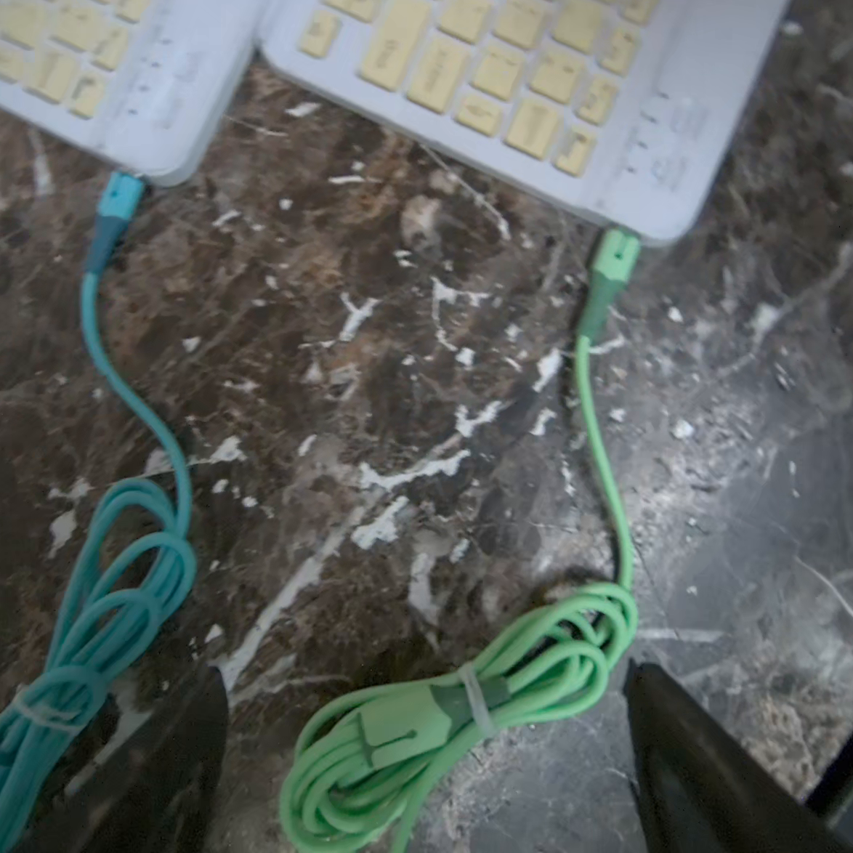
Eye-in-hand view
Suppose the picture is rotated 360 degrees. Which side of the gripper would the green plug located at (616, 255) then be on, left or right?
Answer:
right
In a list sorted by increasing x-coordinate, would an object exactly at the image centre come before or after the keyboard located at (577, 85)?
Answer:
before
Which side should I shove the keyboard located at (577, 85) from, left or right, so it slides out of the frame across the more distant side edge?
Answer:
right
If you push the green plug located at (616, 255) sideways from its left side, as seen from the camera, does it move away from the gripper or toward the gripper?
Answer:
away from the gripper
